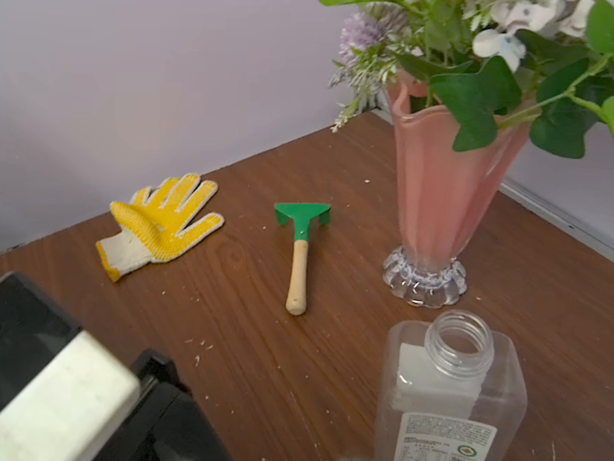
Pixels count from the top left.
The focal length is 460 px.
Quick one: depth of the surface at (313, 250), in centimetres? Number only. 58.1
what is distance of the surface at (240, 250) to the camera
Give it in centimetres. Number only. 57.8
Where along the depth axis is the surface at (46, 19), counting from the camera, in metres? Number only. 0.537
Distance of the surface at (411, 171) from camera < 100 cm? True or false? true
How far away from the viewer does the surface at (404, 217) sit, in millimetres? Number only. 511
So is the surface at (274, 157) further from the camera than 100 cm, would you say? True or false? false
